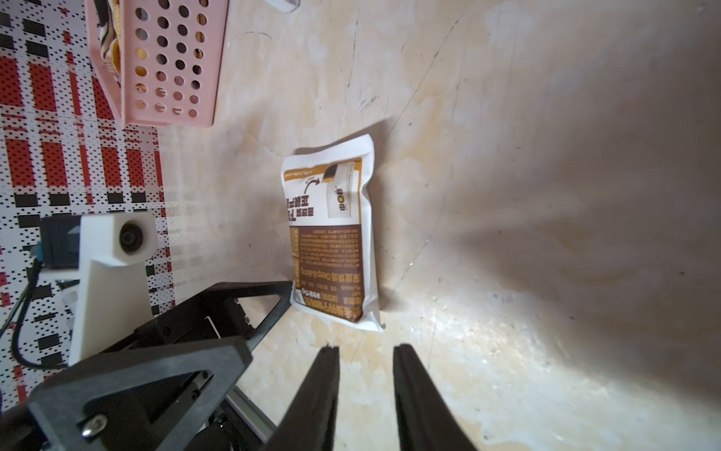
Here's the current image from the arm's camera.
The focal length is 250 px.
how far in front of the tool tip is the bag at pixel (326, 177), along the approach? Roughly 91 millimeters
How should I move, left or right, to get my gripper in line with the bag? Left
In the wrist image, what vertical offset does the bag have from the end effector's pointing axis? 40 millimeters up
